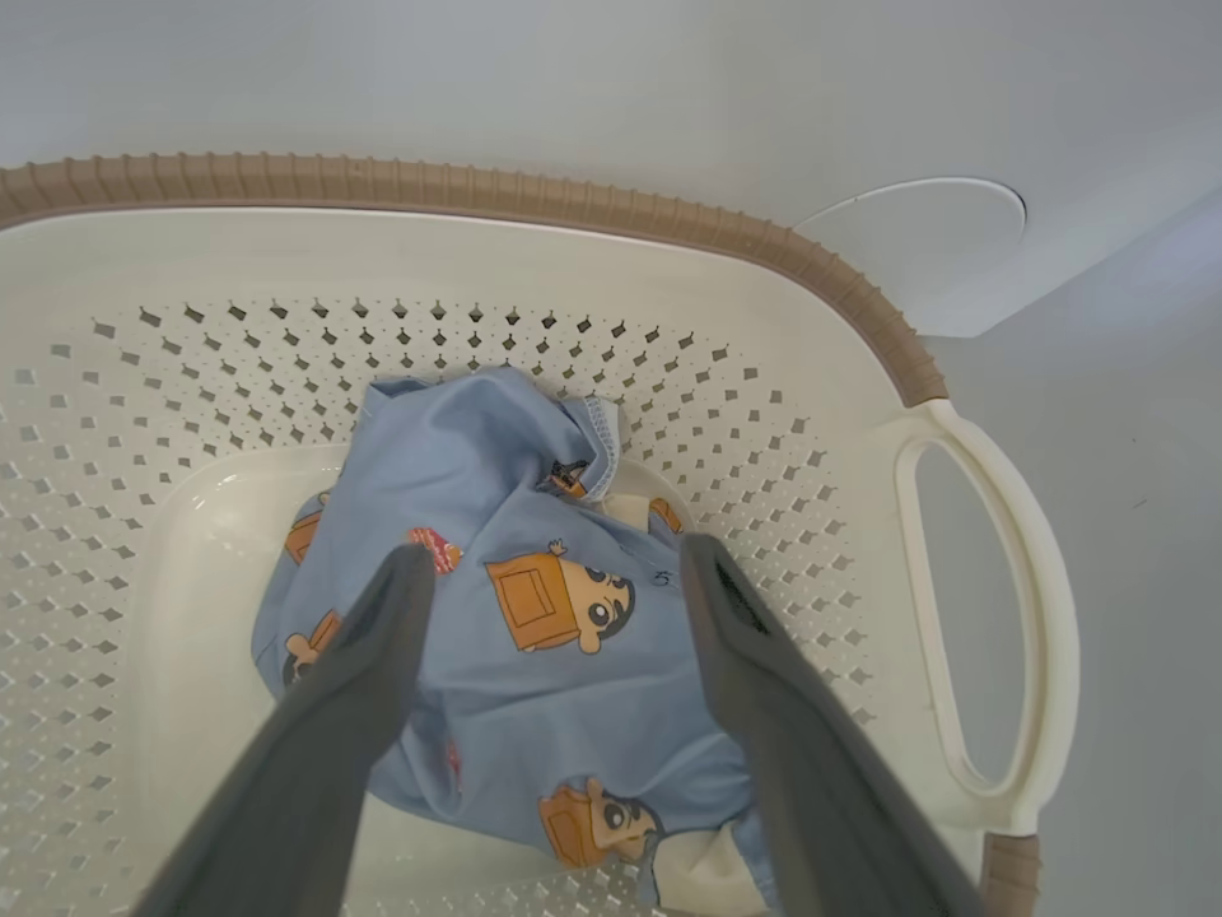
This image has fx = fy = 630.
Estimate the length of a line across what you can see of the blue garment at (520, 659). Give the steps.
Actual span ≈ 17.4 cm
Endpoints: (465, 826), (606, 402)
Span in pixels = √((606 − 465)² + (826 − 402)²) = 447 px
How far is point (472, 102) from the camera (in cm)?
16.9
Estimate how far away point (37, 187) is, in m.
0.145
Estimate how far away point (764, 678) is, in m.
0.077
